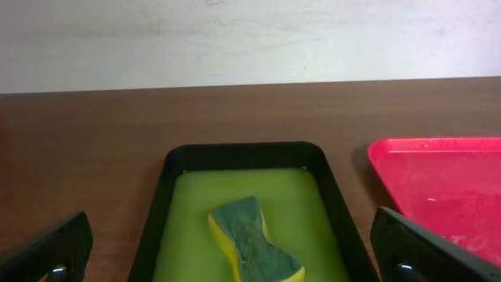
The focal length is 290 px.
**What's the camera's distance to the soft sponge located at (x=262, y=263) in metres? Reply in plain English.**
The depth is 0.231 metres.

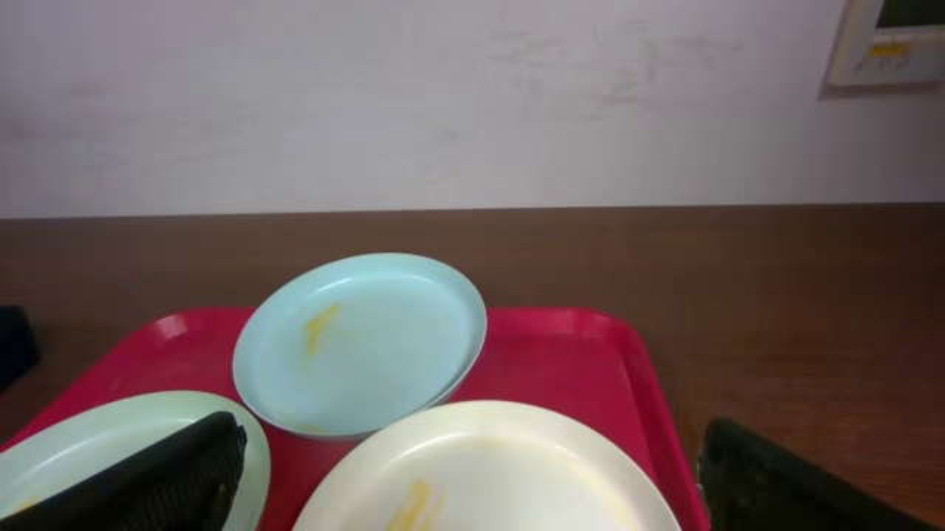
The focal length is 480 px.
**What's the camera's distance to the red tray located at (x=563, y=362) in metres? Reply in plain English.**
The depth is 0.363 metres.

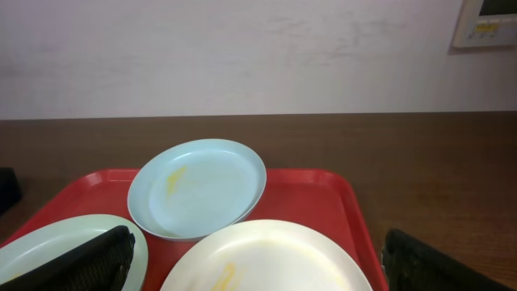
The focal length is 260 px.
**What's the camera's distance to the red tray located at (x=308, y=198) in metres? Reply in plain English.**
The depth is 0.364 metres.

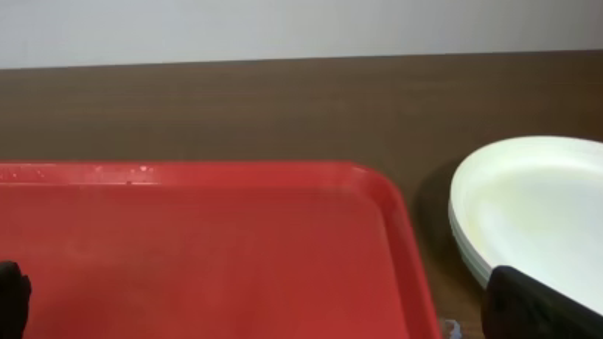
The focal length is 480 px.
**What's the camera's distance to the red tray located at (x=218, y=270) in metres? Reply in plain English.**
The depth is 0.319 metres.

